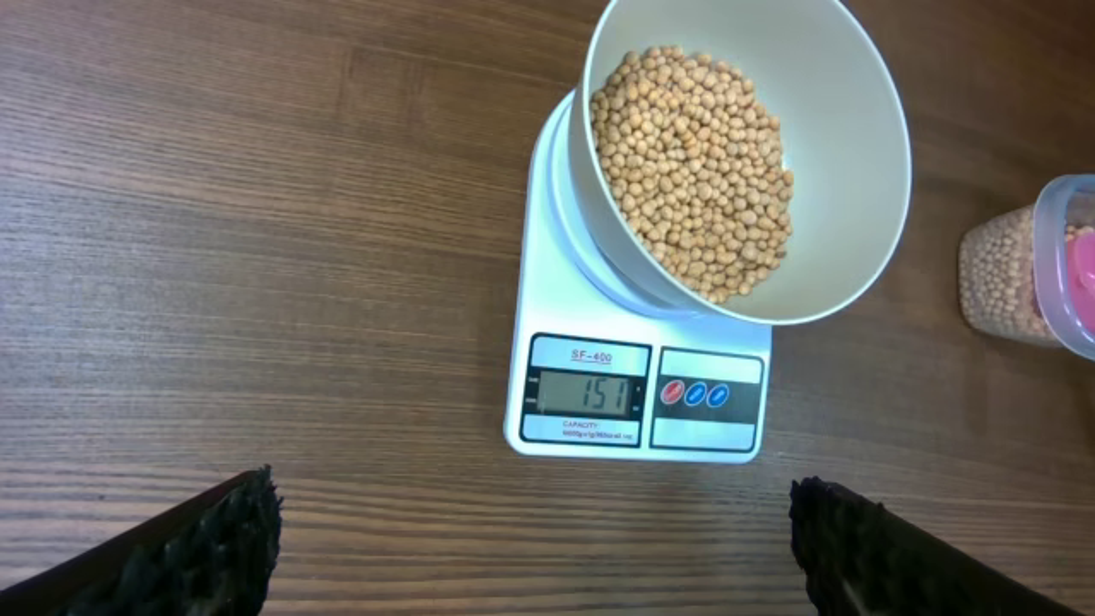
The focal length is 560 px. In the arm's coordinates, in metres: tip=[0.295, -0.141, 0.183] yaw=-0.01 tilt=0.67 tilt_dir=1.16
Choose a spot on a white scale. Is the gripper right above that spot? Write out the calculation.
White scale: pixel (637, 373)
Spot straight below the gripper: (434, 431)
Offset right in the image ≈ 0.103 m
Offset up in the image ≈ 0.031 m
Image right, in the arm's axes = (cos(yaw), sin(yaw)) = (cos(-0.01), sin(-0.01)) = (1.000, -0.010)
Image up, in the arm's axes = (-sin(yaw), cos(yaw)) = (0.010, 1.000)
Move = offset right * image right + offset up * image up = 0.103 * (1.000, -0.010) + 0.031 * (0.010, 1.000) = (0.103, 0.030) m
Goal = tip + move = (0.295, -0.141) + (0.103, 0.030) = (0.398, -0.111) m
Length of the move = sqrt(0.103^2 + 0.030^2) = 0.107 m
Lined up (within 0.02 m)? 0.107 >= 0.02, so no
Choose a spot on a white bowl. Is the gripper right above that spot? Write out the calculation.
White bowl: pixel (796, 41)
Spot straight below the gripper: (434, 431)
Offset right in the image ≈ 0.162 m
Offset up in the image ≈ 0.195 m
Image right, in the arm's axes = (cos(yaw), sin(yaw)) = (cos(-0.01), sin(-0.01)) = (1.000, -0.010)
Image up, in the arm's axes = (-sin(yaw), cos(yaw)) = (0.010, 1.000)
Move = offset right * image right + offset up * image up = 0.162 * (1.000, -0.010) + 0.195 * (0.010, 1.000) = (0.164, 0.193) m
Goal = tip + move = (0.295, -0.141) + (0.164, 0.193) = (0.459, 0.052) m
Length of the move = sqrt(0.164^2 + 0.193^2) = 0.253 m
Lined up (within 0.02 m)? 0.253 >= 0.02, so no
